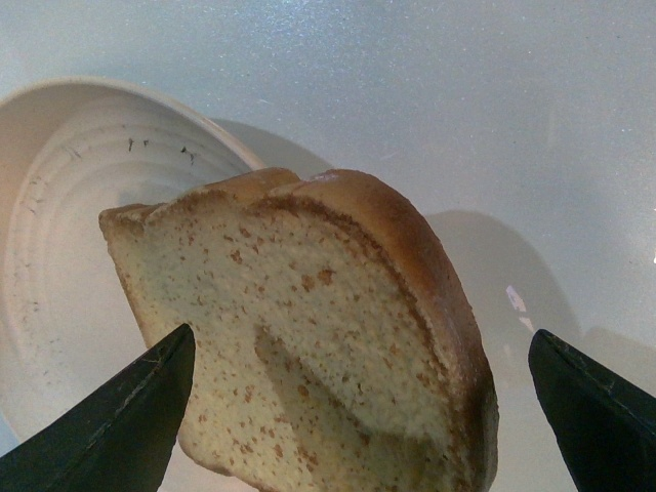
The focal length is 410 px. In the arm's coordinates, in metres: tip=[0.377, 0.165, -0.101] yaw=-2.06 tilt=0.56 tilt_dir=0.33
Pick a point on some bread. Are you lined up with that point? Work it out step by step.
Bread: pixel (306, 327)
Where the gripper would land: (359, 342)
Error right in the picture ≈ -0.013 m
Error up in the picture ≈ 0.003 m
Picture right, in the arm's axes = (cos(yaw), sin(yaw)) = (cos(-2.06), sin(-2.06)) = (-0.470, -0.883)
Picture up, in the arm's axes = (-sin(yaw), cos(yaw)) = (0.883, -0.470)
Move = error right × picture right + error up × picture up = -0.013 × (-0.470, -0.883) + 0.003 × (0.883, -0.470) = (0.009, 0.010) m
Goal = tip + move = (0.377, 0.165) + (0.009, 0.010) = (0.386, 0.175) m
Length of the move = √(0.009² + 0.010²) = 0.013 m
Lined up (within 0.02 m)? 0.013 < 0.02, so yes
